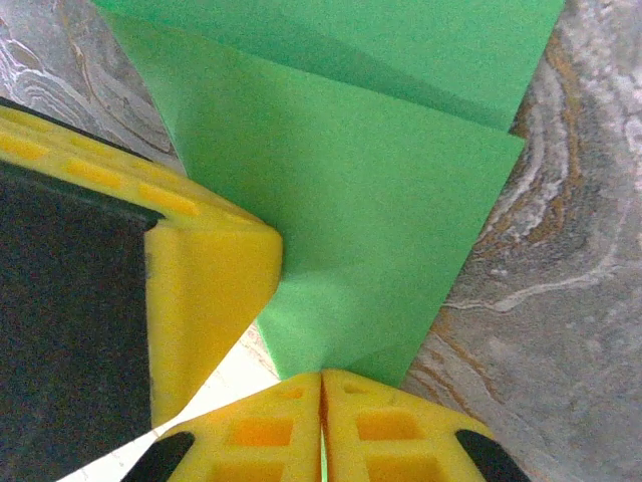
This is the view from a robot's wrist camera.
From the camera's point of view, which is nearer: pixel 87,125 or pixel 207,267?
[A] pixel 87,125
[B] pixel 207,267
[B] pixel 207,267
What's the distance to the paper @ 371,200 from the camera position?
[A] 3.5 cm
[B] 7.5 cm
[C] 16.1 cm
[B] 7.5 cm
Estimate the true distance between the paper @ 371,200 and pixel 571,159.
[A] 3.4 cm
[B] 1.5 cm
[A] 3.4 cm
